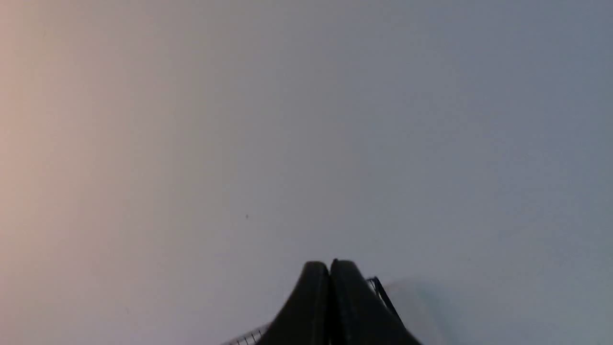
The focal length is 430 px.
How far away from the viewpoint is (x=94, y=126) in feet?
1.95

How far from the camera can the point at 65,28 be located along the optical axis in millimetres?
588

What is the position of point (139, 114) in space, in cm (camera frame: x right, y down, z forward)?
(-23.6, -8.8, 58.5)

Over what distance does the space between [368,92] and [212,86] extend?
202 millimetres

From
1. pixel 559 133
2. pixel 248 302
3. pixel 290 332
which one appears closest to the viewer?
pixel 290 332

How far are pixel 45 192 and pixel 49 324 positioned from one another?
192mm

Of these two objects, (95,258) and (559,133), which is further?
(95,258)

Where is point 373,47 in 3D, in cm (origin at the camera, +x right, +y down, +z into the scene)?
(7.1, -16.3, 53.3)

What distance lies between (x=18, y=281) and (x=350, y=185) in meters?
0.50

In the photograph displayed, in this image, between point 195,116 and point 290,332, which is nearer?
point 290,332

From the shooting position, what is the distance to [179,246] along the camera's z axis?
0.60m

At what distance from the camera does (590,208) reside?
511 mm

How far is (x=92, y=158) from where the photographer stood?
60.0 centimetres

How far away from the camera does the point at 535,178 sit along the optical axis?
0.52 meters

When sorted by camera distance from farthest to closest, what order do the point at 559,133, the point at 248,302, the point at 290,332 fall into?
1. the point at 248,302
2. the point at 559,133
3. the point at 290,332

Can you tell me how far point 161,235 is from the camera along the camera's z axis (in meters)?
0.60

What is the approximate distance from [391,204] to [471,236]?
106 mm

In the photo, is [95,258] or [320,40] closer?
[320,40]

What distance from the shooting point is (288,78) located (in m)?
0.55

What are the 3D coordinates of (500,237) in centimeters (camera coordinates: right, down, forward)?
(22.5, 7.0, 53.3)

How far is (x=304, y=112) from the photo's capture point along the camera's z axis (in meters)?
0.55

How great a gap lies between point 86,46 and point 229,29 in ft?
0.66

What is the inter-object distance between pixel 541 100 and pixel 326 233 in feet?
0.99
